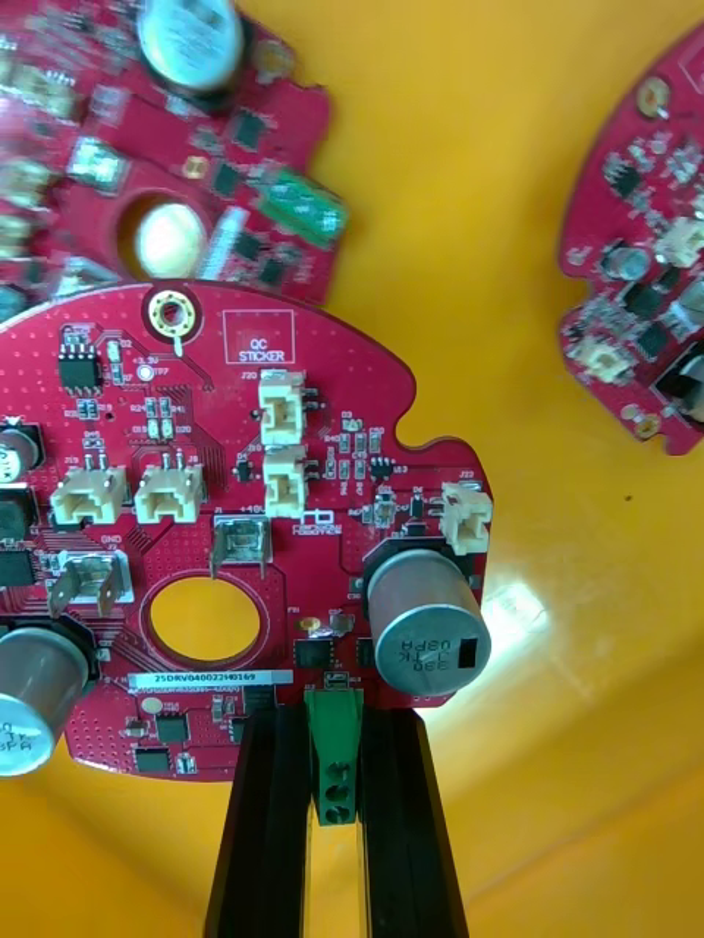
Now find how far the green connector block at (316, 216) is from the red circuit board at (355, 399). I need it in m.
0.045 meters
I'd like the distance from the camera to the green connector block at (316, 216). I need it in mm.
112 millimeters
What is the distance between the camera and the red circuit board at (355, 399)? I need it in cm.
9.0 centimeters
